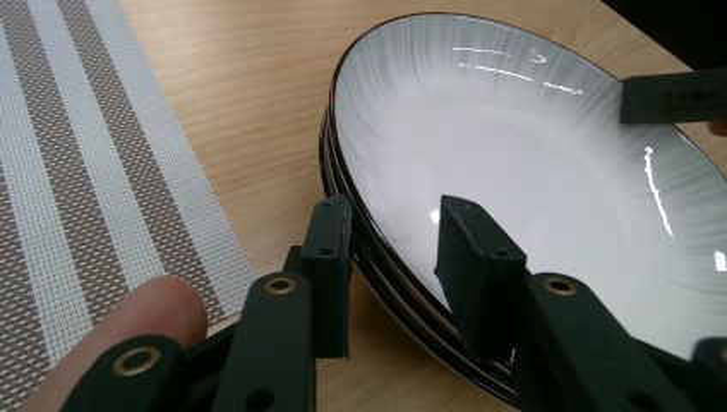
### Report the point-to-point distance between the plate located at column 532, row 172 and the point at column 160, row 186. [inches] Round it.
7

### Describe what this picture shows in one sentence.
A dark gripper is at the rim of a stack of white plates with dark edges on a wooden table, next to a striped woven mat.

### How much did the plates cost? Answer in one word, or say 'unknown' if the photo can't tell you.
Unknown

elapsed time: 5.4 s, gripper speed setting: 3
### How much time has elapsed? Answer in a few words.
5.4 seconds

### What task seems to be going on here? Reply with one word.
Grasping

